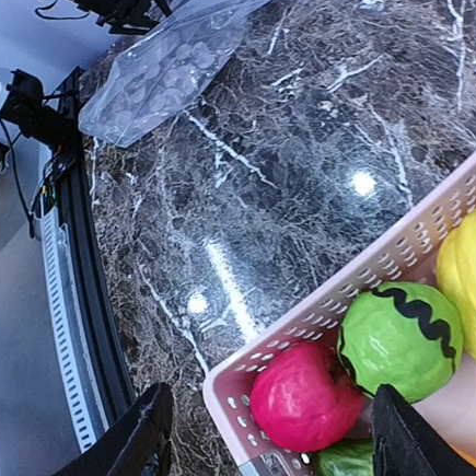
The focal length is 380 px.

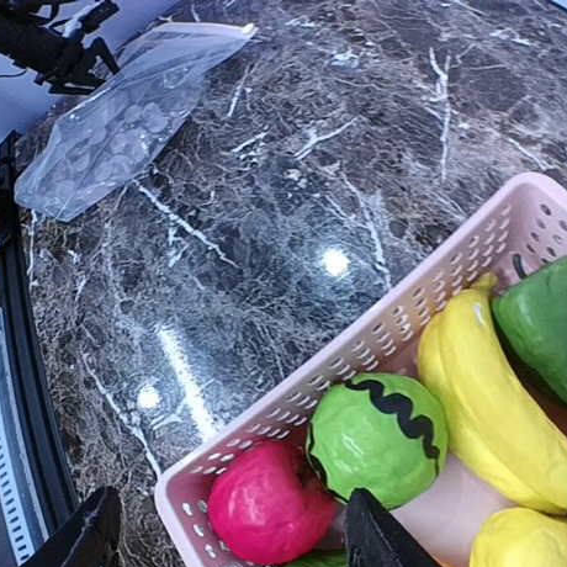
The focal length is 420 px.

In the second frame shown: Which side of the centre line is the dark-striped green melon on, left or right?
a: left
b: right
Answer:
b
